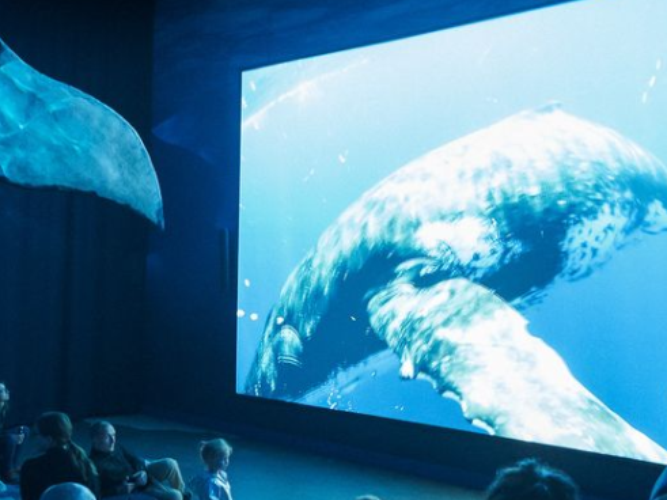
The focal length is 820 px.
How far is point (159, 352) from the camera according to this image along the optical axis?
9.59 meters

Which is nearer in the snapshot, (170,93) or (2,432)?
(2,432)

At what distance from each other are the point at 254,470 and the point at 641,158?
3886 millimetres

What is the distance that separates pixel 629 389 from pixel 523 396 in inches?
30.9

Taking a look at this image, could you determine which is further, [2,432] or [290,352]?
[290,352]

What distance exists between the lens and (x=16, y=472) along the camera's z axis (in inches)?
226

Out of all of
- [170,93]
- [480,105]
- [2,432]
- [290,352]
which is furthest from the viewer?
[170,93]

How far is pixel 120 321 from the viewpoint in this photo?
955 cm

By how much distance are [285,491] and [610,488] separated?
7.67 ft

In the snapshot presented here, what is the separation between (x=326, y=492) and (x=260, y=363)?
2203mm

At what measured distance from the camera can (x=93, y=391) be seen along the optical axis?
919 centimetres

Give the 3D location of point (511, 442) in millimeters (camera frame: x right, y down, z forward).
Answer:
(1343, 1482, 6475)

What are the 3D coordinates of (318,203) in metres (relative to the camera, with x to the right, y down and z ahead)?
(-0.16, -0.45, 7.97)

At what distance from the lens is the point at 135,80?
9889 millimetres

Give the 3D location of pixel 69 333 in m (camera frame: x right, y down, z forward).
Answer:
(-3.00, 0.95, 8.97)

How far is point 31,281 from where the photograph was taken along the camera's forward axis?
8.70 metres

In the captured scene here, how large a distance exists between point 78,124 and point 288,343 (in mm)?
4035

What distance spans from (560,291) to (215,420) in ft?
13.9

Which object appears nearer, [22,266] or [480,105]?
[480,105]

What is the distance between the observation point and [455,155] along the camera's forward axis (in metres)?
6.93

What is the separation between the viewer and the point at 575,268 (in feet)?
20.4

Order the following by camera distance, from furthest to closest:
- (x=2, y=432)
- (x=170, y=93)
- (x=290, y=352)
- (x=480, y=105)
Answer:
(x=170, y=93) > (x=290, y=352) > (x=480, y=105) > (x=2, y=432)

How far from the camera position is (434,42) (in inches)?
282
